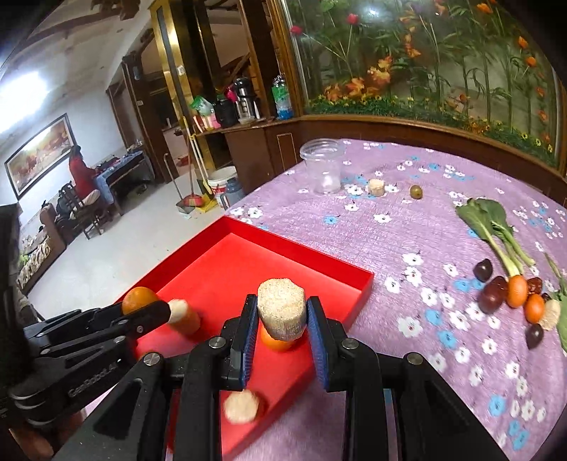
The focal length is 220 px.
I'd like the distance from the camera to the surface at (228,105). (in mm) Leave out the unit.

1393

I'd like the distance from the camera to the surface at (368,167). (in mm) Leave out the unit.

436

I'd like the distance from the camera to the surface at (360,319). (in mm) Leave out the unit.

192

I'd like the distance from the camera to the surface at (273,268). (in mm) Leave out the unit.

265

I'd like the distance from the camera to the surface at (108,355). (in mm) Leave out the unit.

68

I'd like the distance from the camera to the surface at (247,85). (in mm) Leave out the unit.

1410

